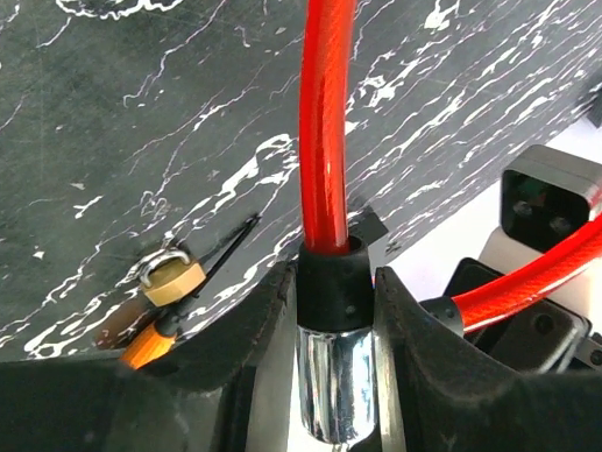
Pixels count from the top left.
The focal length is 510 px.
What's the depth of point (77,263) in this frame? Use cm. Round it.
About 26 centimetres.
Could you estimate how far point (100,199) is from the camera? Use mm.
About 230 millimetres.
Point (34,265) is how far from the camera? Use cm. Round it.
About 24 centimetres.
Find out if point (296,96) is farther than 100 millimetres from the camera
Yes.
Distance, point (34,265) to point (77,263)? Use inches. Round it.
About 1 inch.
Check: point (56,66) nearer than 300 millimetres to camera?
Yes.
